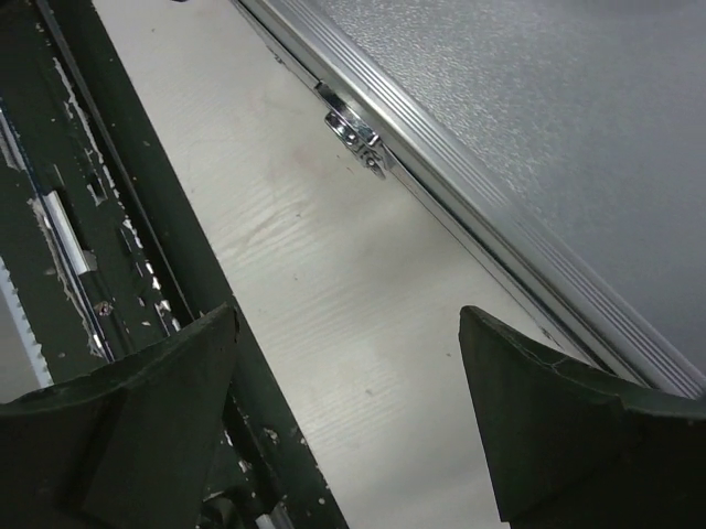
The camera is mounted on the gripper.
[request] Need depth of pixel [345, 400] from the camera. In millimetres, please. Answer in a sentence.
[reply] The depth of pixel [345, 400] is 268 mm.
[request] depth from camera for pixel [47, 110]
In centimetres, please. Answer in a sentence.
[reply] From the viewpoint of this photo, pixel [47, 110] is 32.7 cm away.
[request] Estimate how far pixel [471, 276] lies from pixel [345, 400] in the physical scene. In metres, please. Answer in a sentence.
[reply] The real-world distance between pixel [345, 400] and pixel [471, 276] is approximately 0.108 m.
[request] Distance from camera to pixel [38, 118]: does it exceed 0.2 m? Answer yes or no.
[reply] yes
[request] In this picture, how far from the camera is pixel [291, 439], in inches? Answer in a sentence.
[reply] Measured from the camera, pixel [291, 439] is 11.3 in away.
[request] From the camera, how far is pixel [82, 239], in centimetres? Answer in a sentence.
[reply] From the viewpoint of this photo, pixel [82, 239] is 31.7 cm away.
